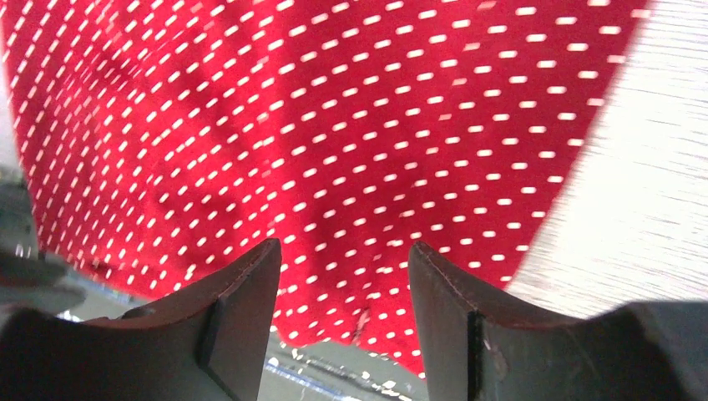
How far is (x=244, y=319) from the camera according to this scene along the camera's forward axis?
0.321 ft

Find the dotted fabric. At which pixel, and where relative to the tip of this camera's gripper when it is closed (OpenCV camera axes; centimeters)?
(334, 142), offset (-0.5, -5.2, 4.8)

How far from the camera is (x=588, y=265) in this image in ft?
0.59

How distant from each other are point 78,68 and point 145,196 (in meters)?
0.10

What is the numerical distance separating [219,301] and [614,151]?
179 mm

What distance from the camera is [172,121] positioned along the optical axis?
22.2 cm

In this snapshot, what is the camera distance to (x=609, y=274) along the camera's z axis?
0.579 feet

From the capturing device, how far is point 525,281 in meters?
0.19

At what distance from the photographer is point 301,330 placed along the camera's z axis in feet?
0.73

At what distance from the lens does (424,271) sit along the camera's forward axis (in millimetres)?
116

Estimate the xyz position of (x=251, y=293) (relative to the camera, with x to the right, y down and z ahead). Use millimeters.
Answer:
(-28, 26, 105)

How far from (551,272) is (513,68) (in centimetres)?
10.4

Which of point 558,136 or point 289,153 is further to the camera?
point 289,153

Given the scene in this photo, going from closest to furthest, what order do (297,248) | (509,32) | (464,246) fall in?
(509,32)
(464,246)
(297,248)

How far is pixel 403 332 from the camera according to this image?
0.20 meters

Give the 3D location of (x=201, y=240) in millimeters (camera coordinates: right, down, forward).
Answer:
(-93, 22, 227)

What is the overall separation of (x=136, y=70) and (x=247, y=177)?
100 mm

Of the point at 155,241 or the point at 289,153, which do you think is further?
the point at 155,241
